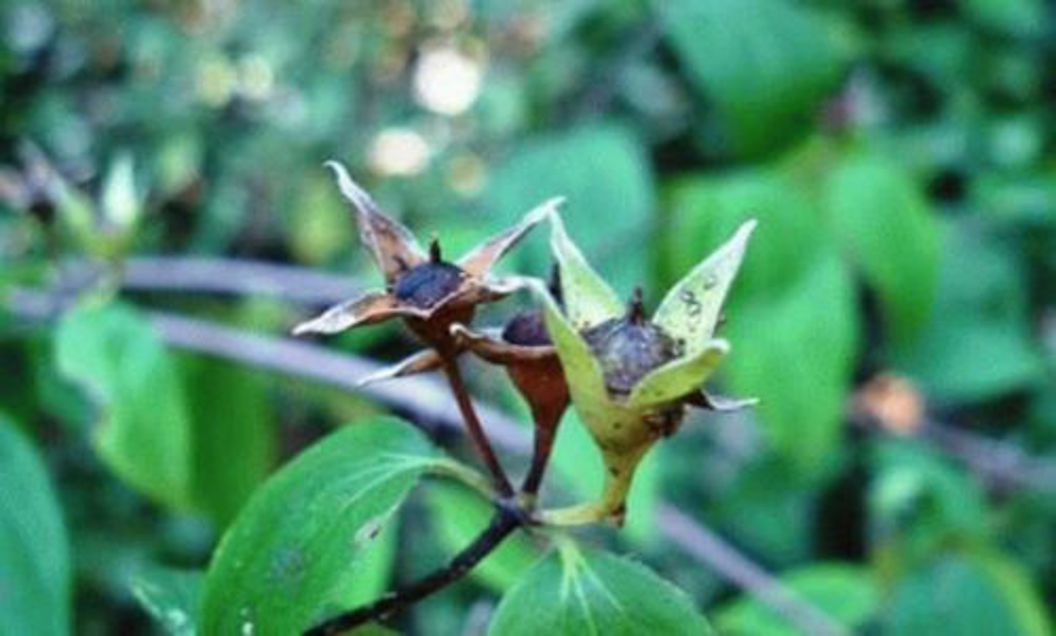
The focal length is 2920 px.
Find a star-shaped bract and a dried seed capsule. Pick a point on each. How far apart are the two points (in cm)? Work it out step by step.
Star-shaped bract: at (649, 387), depth ≈ 18.9 cm
Dried seed capsule: at (630, 347), depth ≈ 19.2 cm
Offset across the image ≈ 0.3 cm
Depth offset = 19.2 - 18.9 = 0.3 cm
Distance = √(offset across the image² + depth offset²) = √(0.3² + 0.3²) = 0.4 cm
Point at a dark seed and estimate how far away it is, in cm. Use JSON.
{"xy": [427, 284], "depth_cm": 19.9}
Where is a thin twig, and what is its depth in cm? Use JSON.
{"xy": [427, 582], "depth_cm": 20.0}
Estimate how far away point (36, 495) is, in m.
0.290
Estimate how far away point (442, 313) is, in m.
0.197
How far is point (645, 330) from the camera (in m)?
0.194
